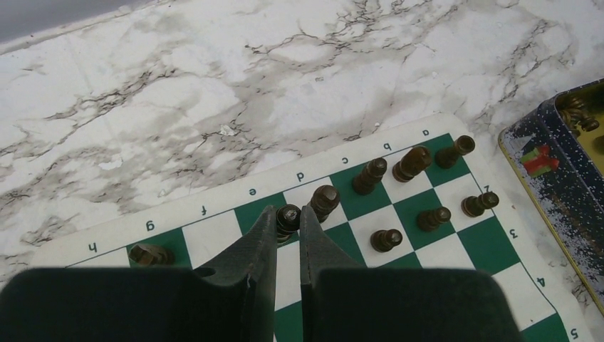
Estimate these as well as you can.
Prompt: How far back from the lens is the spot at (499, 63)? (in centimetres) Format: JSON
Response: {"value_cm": 29.2}

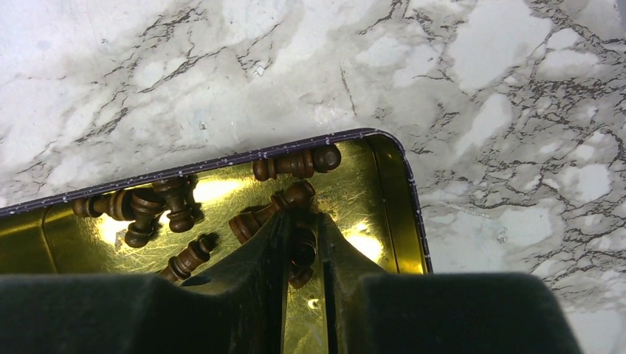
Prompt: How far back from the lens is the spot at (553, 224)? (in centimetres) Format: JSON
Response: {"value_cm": 18.1}

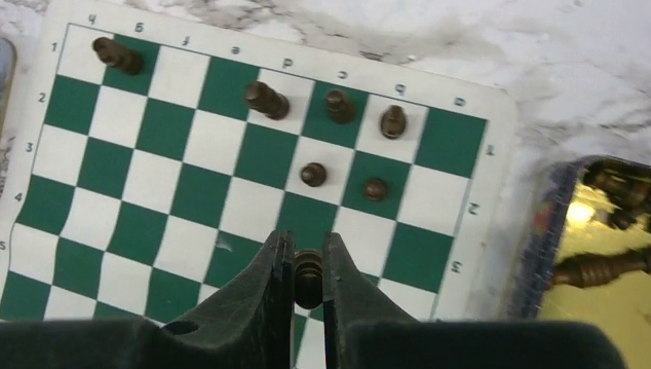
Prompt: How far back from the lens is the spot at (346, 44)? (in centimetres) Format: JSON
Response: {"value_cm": 28.8}

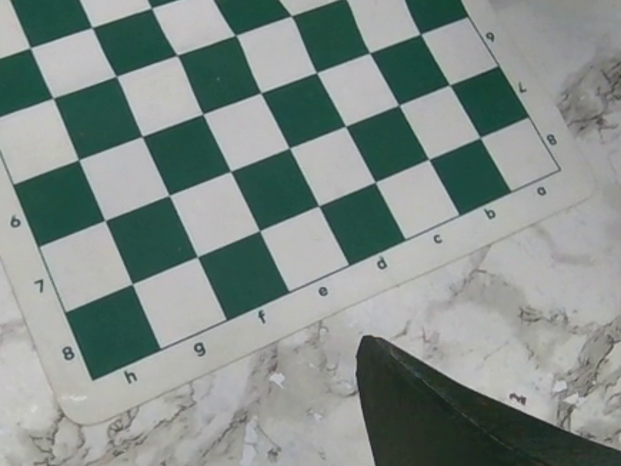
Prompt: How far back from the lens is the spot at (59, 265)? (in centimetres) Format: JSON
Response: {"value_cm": 30.0}

